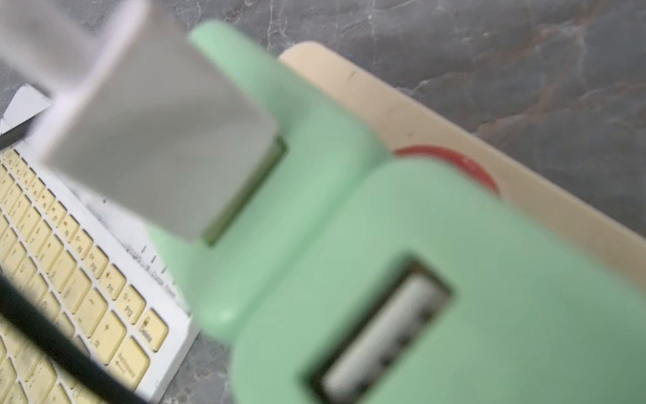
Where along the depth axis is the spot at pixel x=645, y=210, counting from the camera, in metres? 0.098 m
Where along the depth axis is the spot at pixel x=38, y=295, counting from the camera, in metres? 0.194 m
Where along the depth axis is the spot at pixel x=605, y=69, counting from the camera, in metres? 0.114 m
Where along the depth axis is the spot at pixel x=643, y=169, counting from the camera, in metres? 0.101 m
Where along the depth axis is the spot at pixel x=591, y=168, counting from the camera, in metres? 0.107 m
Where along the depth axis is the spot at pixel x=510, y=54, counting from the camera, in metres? 0.128 m
